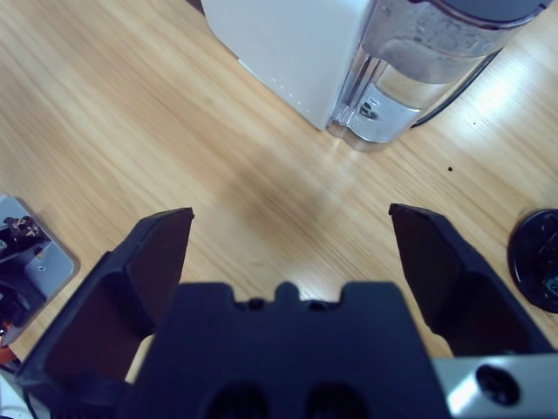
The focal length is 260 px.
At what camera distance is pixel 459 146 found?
288 millimetres

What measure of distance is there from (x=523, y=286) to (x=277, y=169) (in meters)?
0.283

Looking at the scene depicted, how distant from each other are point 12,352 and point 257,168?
30.9 centimetres

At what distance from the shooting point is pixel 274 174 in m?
0.275

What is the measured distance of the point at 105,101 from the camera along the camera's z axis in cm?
27.8

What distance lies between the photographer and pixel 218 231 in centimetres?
26.4

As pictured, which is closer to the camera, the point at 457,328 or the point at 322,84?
the point at 457,328

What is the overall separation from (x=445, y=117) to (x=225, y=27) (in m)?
0.255

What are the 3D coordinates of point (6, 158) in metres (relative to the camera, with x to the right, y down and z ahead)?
(-0.299, -0.068, 0.266)

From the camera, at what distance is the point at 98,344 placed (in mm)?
67

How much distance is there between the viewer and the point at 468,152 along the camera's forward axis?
0.287 m

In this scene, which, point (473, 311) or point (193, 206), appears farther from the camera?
point (193, 206)

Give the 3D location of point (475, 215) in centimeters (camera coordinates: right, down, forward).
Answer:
(20.4, -0.7, 27.8)

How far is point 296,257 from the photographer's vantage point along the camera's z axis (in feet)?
0.867

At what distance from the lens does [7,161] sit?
0.871 ft

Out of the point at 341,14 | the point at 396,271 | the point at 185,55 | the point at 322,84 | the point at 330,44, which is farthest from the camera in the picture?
the point at 185,55

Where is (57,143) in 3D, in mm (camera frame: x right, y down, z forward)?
(-242, -83, 270)

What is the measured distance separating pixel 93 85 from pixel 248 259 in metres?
0.257

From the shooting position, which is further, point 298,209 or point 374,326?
point 298,209

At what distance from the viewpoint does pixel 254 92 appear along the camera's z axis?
0.287 m

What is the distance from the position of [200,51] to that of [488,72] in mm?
337

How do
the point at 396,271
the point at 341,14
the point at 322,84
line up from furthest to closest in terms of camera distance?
1. the point at 396,271
2. the point at 322,84
3. the point at 341,14

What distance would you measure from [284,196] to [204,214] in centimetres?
8.5
